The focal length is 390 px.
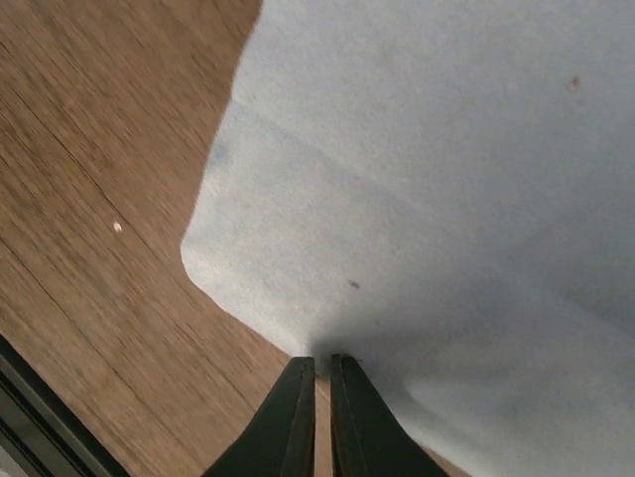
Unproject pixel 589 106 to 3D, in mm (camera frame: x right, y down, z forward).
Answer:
(44, -21, 62)

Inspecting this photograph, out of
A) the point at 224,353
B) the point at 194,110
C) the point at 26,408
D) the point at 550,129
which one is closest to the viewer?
the point at 550,129

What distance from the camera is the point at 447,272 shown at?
0.260 ft

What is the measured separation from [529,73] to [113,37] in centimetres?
9.0

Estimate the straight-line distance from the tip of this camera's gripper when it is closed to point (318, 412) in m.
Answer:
0.02

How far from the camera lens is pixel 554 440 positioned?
8.3 centimetres

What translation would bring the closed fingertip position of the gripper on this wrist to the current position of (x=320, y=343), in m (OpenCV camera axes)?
(0.000, -0.008, 0.002)

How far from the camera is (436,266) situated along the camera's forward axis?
8.0 centimetres

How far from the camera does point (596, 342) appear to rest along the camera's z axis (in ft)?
0.24

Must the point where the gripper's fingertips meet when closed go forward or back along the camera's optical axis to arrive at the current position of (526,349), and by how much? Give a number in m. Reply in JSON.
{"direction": "back", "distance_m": 0.017}

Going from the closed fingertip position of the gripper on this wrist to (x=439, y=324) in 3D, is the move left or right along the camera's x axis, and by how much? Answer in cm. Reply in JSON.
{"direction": "right", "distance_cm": 2.5}

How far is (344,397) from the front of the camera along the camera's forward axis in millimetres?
72

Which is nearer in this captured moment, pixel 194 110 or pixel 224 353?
pixel 194 110

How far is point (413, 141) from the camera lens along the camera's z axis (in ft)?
0.24

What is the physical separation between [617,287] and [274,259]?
0.07 meters

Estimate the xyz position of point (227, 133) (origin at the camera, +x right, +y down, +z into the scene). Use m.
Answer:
(-0.020, -0.024, 0.088)

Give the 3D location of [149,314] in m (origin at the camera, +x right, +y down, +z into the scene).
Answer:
(-0.051, 0.023, 0.118)

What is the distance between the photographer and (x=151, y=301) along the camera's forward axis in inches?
4.56

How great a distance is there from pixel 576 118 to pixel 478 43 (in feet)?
0.07

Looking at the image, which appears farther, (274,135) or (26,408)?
(26,408)

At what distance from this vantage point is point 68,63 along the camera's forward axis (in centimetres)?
9.8

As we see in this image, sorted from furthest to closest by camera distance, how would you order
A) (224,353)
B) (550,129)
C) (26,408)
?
(26,408), (224,353), (550,129)

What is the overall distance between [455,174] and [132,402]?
0.13 meters

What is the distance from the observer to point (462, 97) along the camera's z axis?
0.224ft
